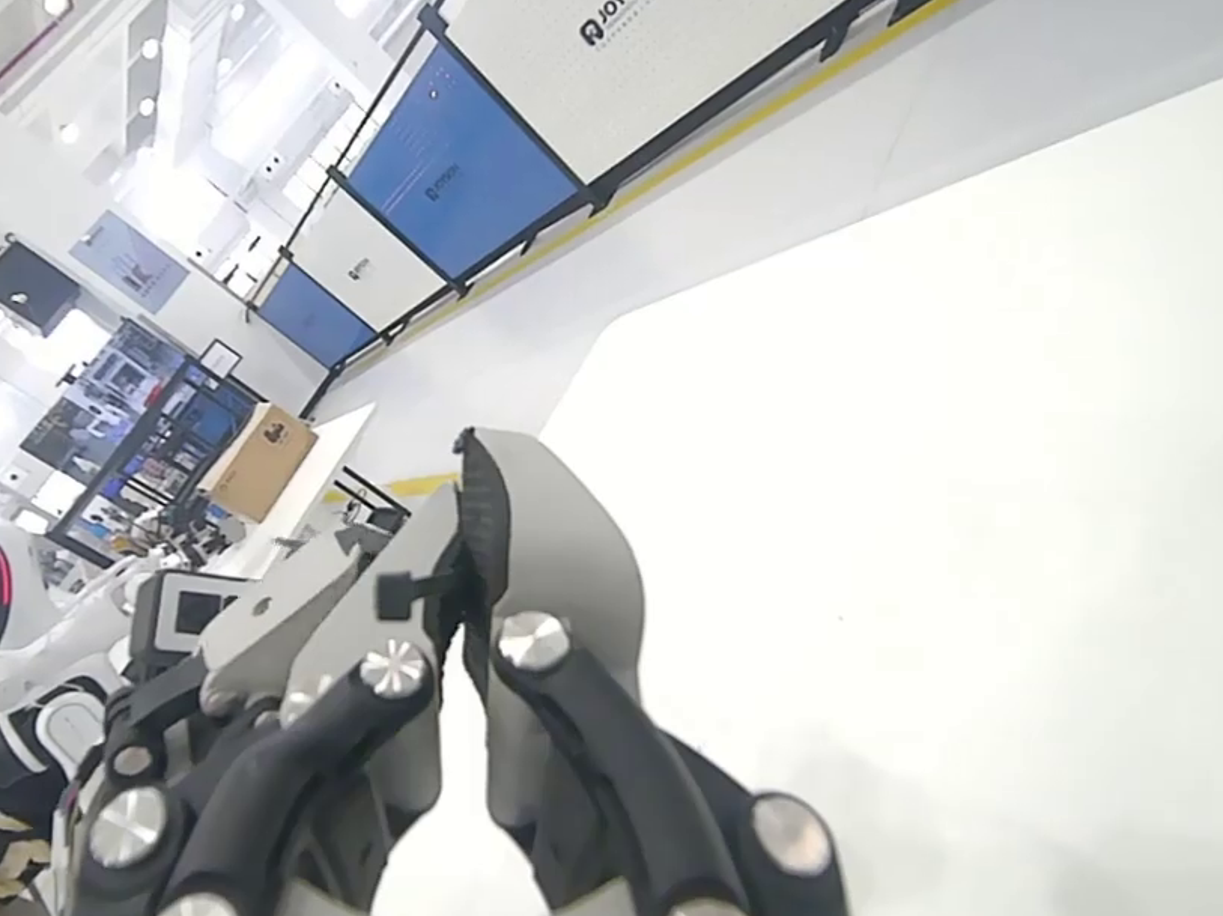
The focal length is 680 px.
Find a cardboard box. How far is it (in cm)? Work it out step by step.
Position in the image: (256, 468)
Edge pixels: (226, 509), (291, 415)
Size in the image = √((291 − 226)² + (509 − 415)²) = 114 px
Actual size ≈ 30.9 cm
Depth = focal length × actual size / size in the image = 680 × 30.9 / 114 = 184.3 cm
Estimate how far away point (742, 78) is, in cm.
237.0
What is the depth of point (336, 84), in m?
5.20
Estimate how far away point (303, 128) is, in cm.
530.3
